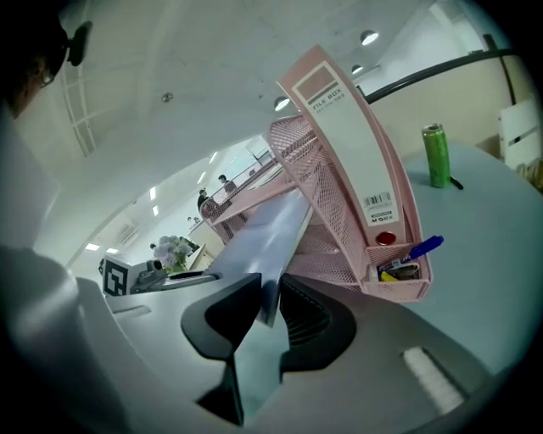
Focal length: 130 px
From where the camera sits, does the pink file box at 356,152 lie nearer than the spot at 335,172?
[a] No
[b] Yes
b
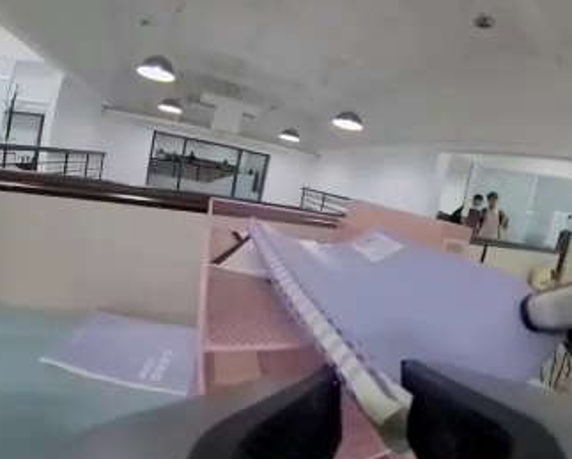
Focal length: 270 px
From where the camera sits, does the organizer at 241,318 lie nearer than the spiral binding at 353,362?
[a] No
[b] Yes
a
